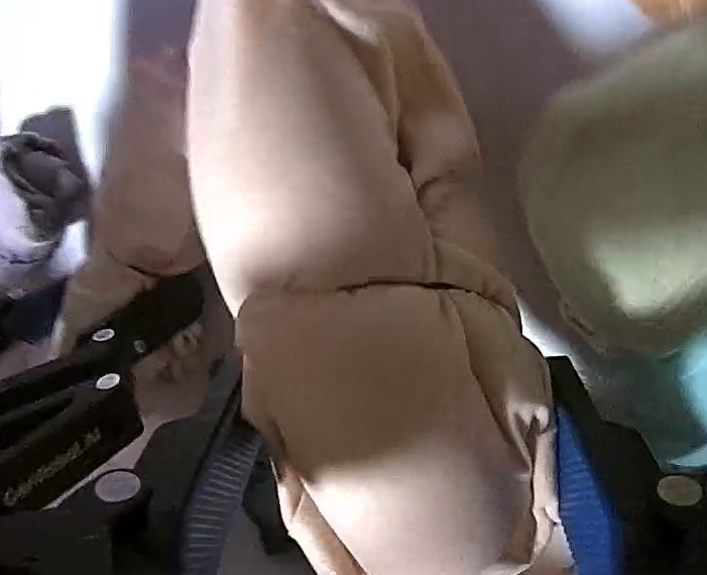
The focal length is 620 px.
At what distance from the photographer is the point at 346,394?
10.2 cm

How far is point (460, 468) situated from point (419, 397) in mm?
14

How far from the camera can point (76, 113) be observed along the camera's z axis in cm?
25.8

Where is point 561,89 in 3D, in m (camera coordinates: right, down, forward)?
(0.055, -0.052, 0.153)

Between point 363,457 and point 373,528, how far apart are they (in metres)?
0.014

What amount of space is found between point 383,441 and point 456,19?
0.123m

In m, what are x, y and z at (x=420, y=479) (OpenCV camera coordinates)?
(0.011, 0.033, 0.101)

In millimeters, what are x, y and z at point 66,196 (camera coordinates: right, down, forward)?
(-136, -39, 270)

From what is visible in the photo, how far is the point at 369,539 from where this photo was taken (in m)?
0.106

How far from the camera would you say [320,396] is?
103 millimetres

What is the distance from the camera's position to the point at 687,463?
15.3 cm

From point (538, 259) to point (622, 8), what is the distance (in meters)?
0.075

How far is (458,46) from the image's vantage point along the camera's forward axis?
0.168 m

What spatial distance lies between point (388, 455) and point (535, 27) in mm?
120

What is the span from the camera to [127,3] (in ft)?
0.743

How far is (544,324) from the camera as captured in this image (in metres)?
0.181

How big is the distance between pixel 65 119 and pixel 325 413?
228 mm

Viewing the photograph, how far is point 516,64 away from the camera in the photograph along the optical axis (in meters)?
0.161
